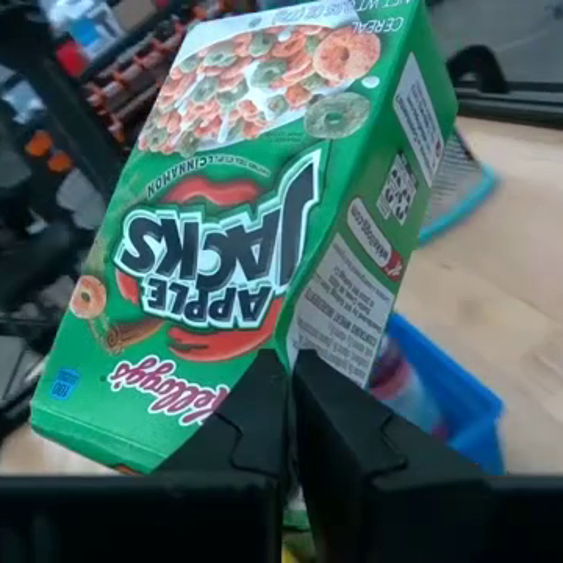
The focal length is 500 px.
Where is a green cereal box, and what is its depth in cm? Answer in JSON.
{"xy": [254, 247], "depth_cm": 11.3}
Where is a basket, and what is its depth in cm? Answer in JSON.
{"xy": [469, 404], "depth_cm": 24.9}
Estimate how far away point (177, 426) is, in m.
0.105
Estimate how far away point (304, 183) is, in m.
0.114
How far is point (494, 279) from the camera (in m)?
0.364
